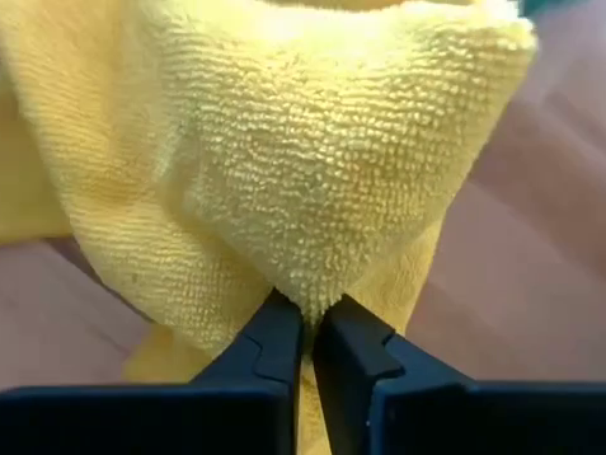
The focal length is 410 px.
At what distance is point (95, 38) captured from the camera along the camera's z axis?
0.395 ft

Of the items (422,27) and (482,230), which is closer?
(422,27)

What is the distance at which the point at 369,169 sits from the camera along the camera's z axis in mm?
85

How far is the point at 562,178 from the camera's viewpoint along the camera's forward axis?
0.182 m

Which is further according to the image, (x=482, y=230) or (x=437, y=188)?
(x=482, y=230)

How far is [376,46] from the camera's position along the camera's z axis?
0.088m

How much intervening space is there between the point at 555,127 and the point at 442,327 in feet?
0.316

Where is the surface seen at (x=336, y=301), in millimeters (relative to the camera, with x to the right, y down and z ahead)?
(7, 16, 90)

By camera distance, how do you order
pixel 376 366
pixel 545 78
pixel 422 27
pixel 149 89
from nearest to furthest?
pixel 376 366 < pixel 422 27 < pixel 149 89 < pixel 545 78

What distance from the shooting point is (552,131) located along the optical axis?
0.181 m

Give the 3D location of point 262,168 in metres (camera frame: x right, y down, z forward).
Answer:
(-0.009, -0.013, 0.089)

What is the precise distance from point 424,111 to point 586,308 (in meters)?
0.151

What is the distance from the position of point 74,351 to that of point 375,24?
173 millimetres

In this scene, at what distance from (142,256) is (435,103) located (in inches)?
3.23

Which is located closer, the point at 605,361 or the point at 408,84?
the point at 408,84

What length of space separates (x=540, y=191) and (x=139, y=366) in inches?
7.31

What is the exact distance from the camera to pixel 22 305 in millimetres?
171

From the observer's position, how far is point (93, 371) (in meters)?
0.174

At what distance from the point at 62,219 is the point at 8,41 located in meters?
0.076

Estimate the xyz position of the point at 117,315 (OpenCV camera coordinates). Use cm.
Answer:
(-8.1, 3.9, 17.4)

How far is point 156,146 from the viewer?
11.1cm

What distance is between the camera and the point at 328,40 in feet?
0.303

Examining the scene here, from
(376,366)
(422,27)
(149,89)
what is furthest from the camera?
(149,89)
